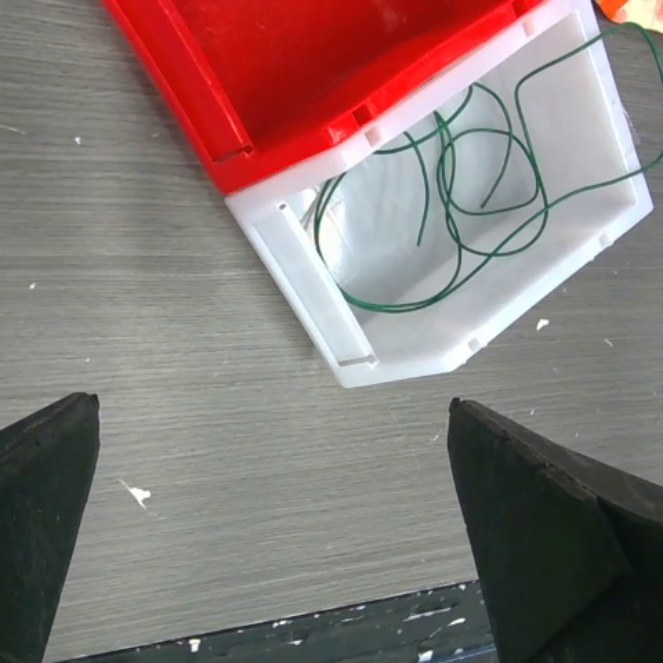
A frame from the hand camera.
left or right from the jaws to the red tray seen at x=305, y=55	Right.
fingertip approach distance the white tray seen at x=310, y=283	13 centimeters.
